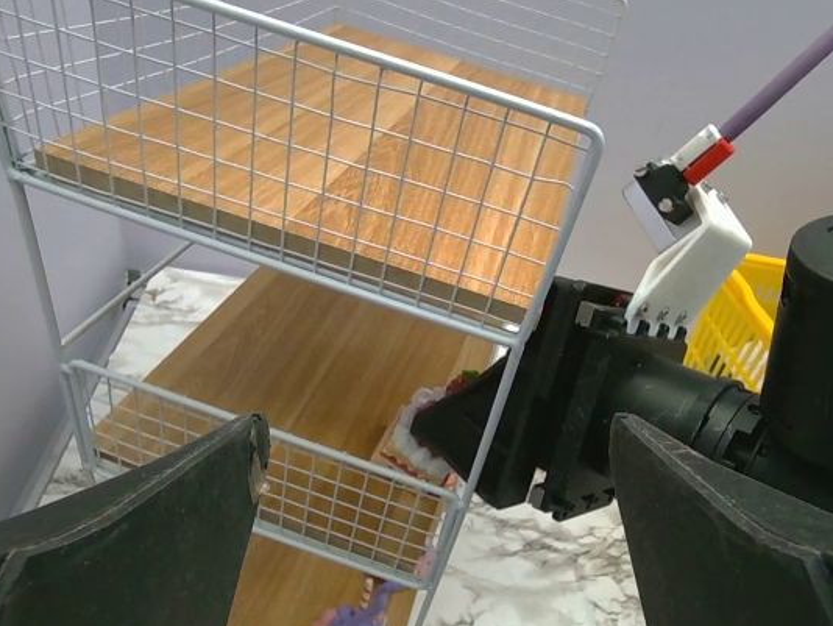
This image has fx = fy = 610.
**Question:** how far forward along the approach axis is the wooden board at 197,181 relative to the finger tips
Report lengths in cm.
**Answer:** 11.2

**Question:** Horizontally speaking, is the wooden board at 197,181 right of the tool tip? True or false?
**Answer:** False

